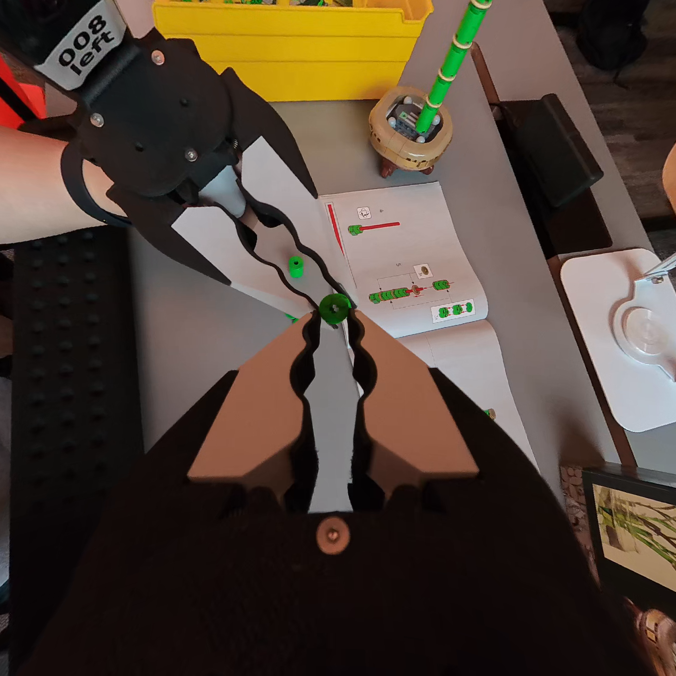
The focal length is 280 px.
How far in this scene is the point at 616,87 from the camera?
1.565 metres

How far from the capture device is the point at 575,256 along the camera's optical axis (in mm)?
387

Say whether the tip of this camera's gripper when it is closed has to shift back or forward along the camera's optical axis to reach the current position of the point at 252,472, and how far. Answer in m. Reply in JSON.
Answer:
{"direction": "back", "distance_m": 0.089}

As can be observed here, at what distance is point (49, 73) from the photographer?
0.355ft

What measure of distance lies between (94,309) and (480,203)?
46.4cm

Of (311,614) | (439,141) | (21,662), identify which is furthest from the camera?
(439,141)

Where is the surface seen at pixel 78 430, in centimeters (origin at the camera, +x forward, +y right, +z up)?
(24.5, -22.4, -8.0)

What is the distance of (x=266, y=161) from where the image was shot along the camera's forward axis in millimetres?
147

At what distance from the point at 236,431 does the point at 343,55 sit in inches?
17.16

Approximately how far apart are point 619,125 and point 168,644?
7.902 feet

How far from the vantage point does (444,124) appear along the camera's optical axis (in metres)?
0.334

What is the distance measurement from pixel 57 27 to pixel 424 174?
1.226 ft

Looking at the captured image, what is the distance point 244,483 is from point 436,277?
0.329m

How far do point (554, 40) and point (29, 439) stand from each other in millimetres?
887

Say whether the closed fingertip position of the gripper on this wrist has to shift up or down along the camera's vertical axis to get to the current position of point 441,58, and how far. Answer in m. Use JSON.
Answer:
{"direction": "up", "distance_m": 0.411}

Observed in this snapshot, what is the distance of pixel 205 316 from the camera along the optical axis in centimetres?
30.2

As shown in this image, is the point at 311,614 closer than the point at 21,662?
Yes

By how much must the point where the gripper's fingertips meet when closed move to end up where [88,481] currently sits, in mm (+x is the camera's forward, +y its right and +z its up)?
(85, -208, -134)

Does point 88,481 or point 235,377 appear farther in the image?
point 88,481

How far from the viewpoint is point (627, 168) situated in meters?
1.445

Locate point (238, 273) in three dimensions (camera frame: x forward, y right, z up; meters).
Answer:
(0.154, -0.054, 0.035)

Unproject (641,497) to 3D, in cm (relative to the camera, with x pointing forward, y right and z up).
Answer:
(24.3, 26.0, -13.7)

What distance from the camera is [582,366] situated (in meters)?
0.350

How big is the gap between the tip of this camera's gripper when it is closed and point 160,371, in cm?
22.5

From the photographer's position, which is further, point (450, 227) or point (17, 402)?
point (450, 227)

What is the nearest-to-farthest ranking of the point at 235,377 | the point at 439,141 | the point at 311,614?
the point at 311,614 → the point at 235,377 → the point at 439,141

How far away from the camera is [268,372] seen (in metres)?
0.094
